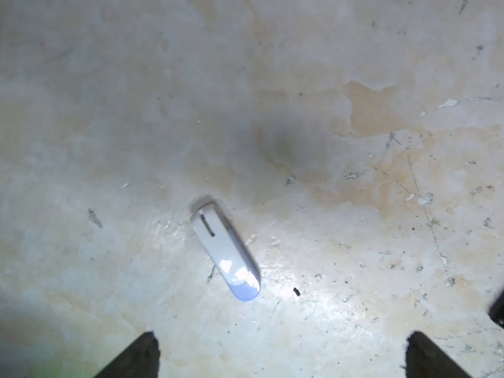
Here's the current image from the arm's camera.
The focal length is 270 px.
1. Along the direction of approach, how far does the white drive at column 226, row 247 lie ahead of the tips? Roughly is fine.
To be level with the white drive at column 226, row 247, the gripper must still advance 6 centimetres.
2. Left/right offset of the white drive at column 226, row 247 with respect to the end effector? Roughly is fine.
The horizontal offset in the image from the tool tip to the white drive at column 226, row 247 is 4 centimetres to the left.
